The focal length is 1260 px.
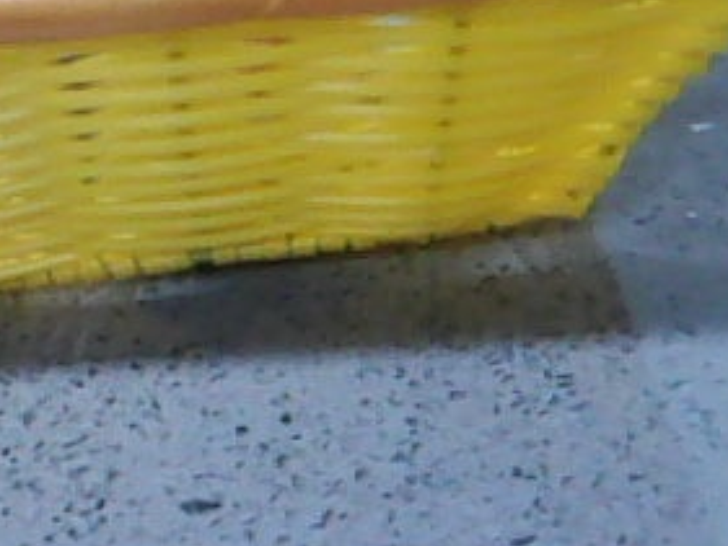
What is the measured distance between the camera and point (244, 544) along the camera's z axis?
18.2cm

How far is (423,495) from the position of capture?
0.189 metres

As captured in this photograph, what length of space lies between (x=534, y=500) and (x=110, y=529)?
63 mm

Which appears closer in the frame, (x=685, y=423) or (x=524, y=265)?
(x=685, y=423)

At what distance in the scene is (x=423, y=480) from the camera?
19.2 cm

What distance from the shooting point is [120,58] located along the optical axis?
6.78 inches

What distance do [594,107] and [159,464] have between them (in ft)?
0.284

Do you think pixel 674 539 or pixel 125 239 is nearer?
pixel 674 539

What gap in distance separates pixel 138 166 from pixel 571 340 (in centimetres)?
7.8

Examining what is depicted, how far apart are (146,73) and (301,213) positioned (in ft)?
0.145

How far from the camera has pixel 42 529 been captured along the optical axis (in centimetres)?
18.7

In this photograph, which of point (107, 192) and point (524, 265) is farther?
point (524, 265)

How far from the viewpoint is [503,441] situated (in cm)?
19.8

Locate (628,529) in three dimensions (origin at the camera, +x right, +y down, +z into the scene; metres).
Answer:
(0.037, 0.036, 0.181)

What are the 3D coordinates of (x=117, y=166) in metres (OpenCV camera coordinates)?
(-0.038, -0.016, 0.195)

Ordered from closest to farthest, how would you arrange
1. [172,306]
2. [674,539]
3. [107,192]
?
[674,539] < [107,192] < [172,306]

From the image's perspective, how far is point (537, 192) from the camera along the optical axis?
214 millimetres

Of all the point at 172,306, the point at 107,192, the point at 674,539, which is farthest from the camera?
the point at 172,306

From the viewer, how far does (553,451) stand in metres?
0.195

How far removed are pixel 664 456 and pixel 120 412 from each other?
87mm

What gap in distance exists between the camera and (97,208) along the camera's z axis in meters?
0.205

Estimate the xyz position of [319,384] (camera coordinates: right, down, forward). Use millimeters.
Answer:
(-7, 19, 212)

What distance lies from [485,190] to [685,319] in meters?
0.042
